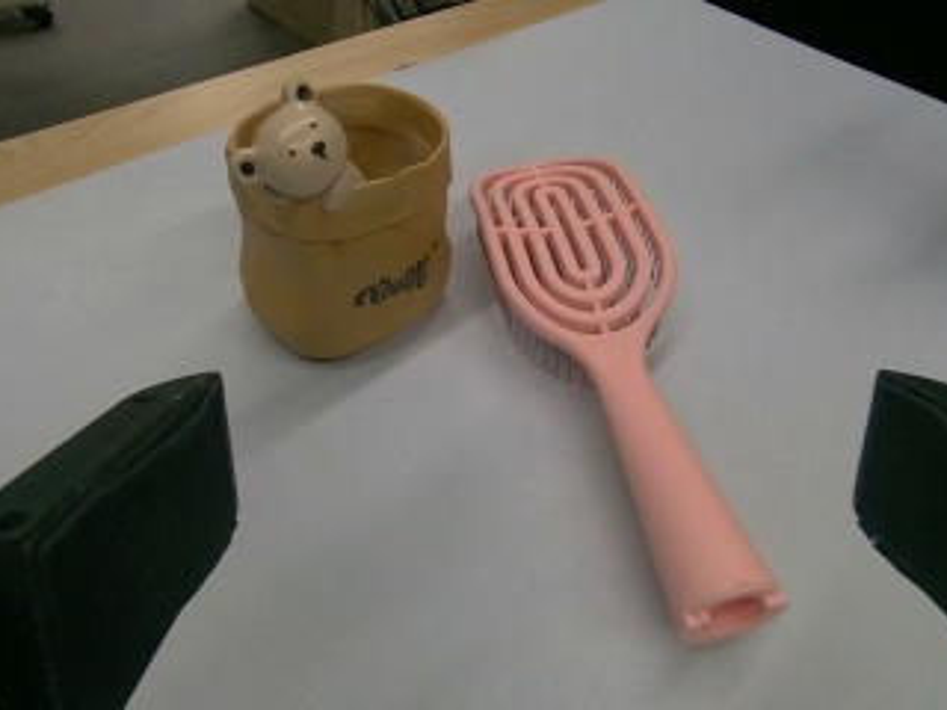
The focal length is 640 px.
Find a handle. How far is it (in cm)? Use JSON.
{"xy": [726, 599], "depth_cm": 17.1}
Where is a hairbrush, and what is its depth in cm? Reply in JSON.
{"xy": [578, 247], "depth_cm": 26.1}
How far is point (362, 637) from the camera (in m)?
0.19
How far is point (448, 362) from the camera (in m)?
0.26
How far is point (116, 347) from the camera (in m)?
0.25
